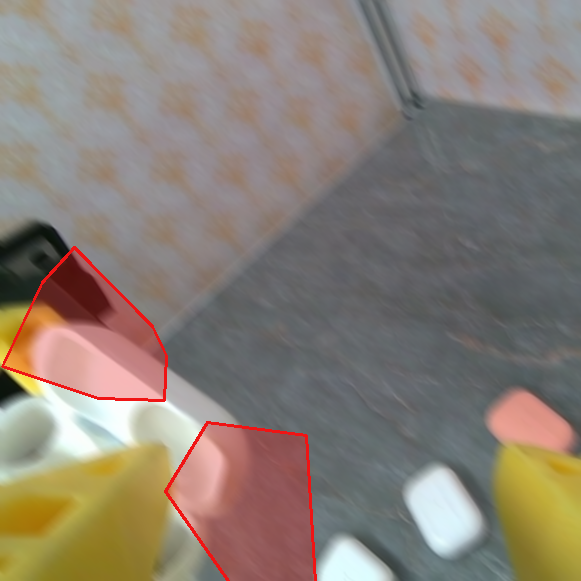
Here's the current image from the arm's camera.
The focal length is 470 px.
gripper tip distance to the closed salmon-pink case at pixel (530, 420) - 11.9 in
